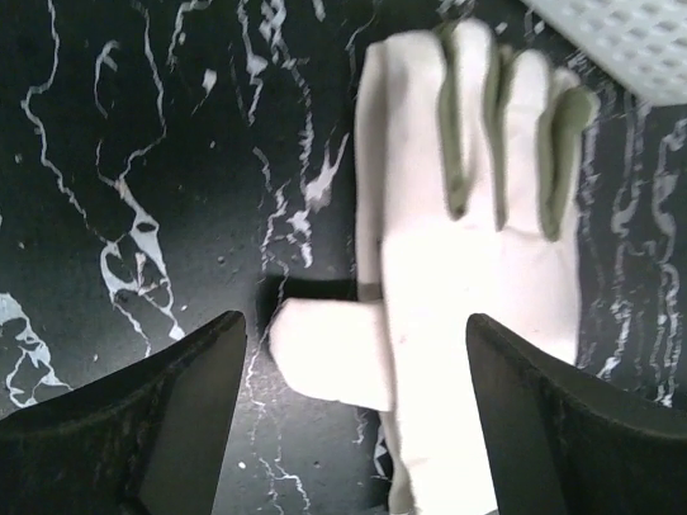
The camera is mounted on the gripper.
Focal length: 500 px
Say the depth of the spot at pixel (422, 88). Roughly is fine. 21 centimeters.
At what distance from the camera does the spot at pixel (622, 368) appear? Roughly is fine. 34 centimeters.
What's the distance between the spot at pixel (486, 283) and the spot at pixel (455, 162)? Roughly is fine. 7 centimeters.
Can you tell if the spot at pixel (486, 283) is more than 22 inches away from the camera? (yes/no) No.
